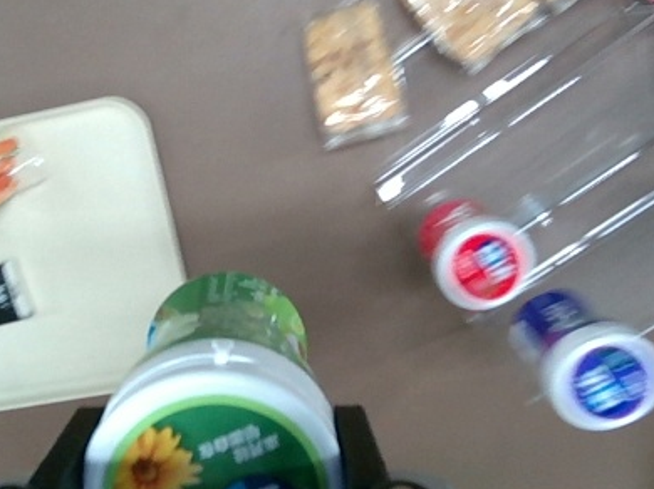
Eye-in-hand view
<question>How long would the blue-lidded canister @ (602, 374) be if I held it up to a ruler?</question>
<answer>9 cm</answer>
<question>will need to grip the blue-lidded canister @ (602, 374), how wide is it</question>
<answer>6 cm</answer>
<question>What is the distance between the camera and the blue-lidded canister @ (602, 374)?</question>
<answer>34 cm</answer>
